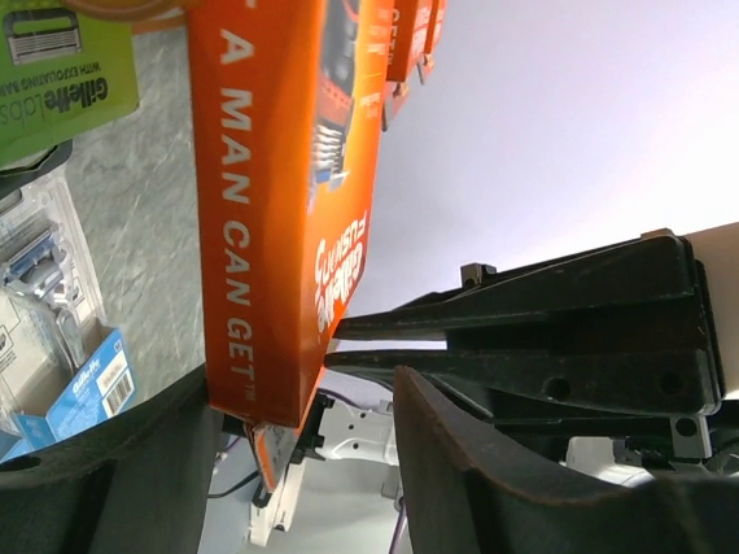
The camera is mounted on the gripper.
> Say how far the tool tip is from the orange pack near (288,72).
8.5 cm, roughly.
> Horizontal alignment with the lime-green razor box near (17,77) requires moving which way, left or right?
Hmm, left.
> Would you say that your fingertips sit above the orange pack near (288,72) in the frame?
No.
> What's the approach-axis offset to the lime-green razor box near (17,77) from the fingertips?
7.3 cm from the fingertips.
